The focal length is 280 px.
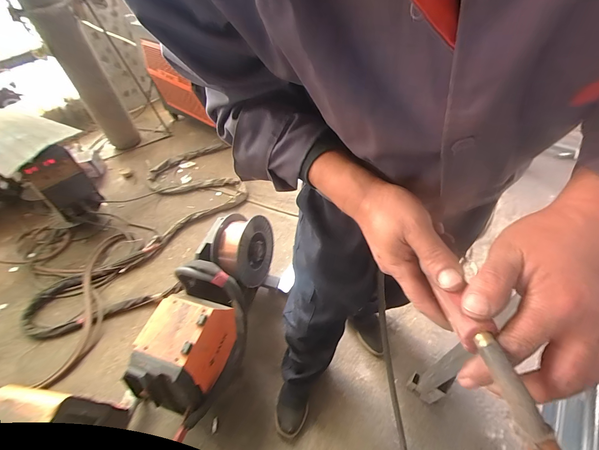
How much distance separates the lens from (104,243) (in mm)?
1488

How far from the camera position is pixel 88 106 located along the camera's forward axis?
2.252m

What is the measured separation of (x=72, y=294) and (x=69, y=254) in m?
0.235

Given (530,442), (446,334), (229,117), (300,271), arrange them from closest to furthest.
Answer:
(530,442) → (229,117) → (300,271) → (446,334)

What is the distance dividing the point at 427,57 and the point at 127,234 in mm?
1693

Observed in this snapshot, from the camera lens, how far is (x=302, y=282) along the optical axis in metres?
0.653

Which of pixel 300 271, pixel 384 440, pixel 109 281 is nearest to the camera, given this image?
pixel 300 271

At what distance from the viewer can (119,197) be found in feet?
5.564

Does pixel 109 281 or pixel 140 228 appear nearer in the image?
pixel 109 281

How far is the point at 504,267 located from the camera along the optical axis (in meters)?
0.198

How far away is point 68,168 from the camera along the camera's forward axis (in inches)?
57.51

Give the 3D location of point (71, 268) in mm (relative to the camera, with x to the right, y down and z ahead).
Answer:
(-1136, 217, 1401)

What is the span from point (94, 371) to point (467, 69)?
1.469m

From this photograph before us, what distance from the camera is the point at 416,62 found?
0.619ft

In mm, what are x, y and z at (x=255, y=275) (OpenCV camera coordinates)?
(-171, 195, 1077)

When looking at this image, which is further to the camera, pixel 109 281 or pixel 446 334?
pixel 109 281

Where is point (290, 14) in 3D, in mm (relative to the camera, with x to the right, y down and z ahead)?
(-5, -132, 176)

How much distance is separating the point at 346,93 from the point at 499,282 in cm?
17.3

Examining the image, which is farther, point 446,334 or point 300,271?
point 446,334

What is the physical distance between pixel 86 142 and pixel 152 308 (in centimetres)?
153.0

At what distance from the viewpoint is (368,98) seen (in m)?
0.211

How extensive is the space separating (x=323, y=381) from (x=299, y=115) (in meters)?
0.998

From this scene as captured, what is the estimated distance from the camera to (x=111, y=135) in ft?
7.635
